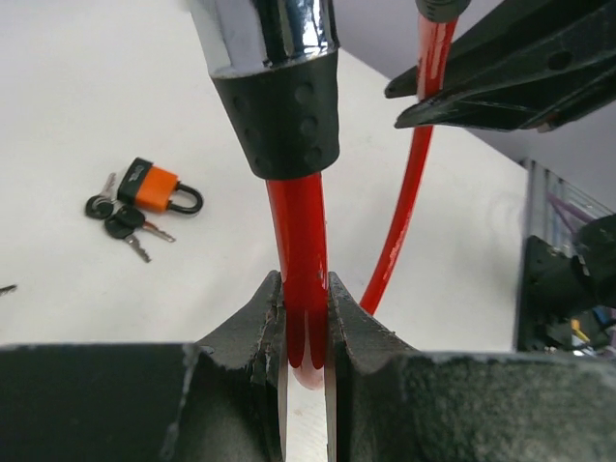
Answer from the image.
Order the surface at <180, 158> and the surface at <467, 18> by distance to the camera: which is closest?
The surface at <180, 158>
Find the depth of the surface at <471, 337>. I need it in inches.
Around 16.0 in
What is the distance between the camera and the surface at <482, 166> in inches?
Around 23.7 in
